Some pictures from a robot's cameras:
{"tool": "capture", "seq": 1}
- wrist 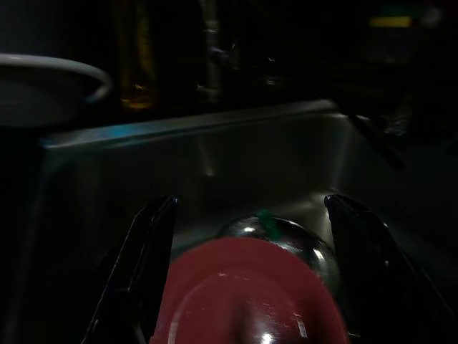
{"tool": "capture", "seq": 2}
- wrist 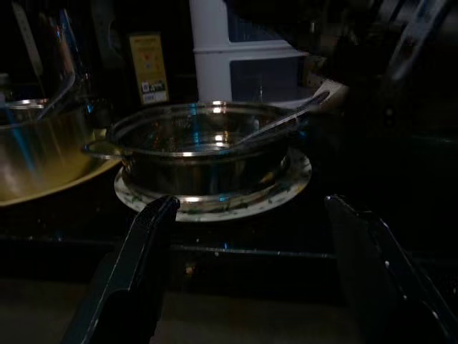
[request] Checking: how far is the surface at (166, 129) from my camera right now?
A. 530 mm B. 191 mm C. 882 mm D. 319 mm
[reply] D
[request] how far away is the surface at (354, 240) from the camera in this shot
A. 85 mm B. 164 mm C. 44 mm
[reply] A
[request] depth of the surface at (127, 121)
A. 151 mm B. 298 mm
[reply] B
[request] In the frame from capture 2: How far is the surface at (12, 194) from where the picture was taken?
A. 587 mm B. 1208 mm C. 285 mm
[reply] C
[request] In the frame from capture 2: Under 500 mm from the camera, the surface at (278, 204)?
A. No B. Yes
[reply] B
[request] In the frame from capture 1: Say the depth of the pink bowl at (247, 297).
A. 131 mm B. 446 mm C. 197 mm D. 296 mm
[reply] D
